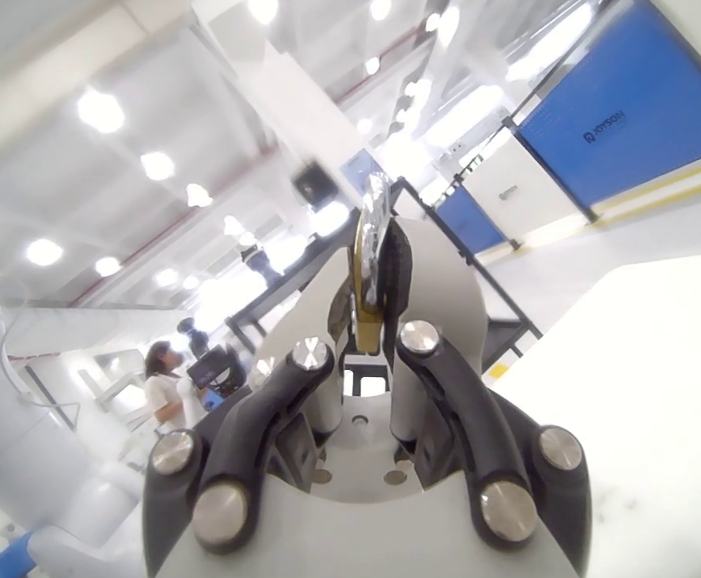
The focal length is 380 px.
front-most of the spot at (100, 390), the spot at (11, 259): The spot at (11, 259).
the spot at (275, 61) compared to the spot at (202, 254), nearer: The spot at (275, 61).
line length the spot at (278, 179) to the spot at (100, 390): 13.3 ft.
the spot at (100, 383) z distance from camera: 19.2 ft.
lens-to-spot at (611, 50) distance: 6.3 ft.
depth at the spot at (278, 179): 19.2 ft.
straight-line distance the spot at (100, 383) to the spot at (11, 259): 7.9 ft.
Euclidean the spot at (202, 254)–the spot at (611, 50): 19.5 ft.
